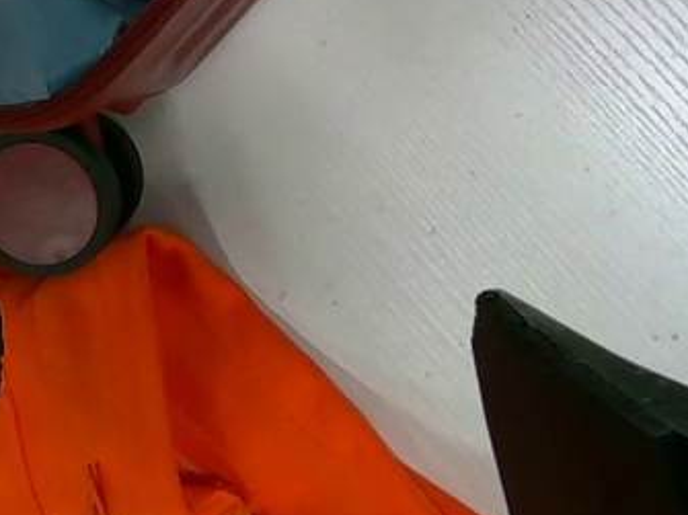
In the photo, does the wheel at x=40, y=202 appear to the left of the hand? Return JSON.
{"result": true}
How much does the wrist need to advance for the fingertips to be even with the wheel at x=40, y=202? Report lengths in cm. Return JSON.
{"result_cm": 10.2}
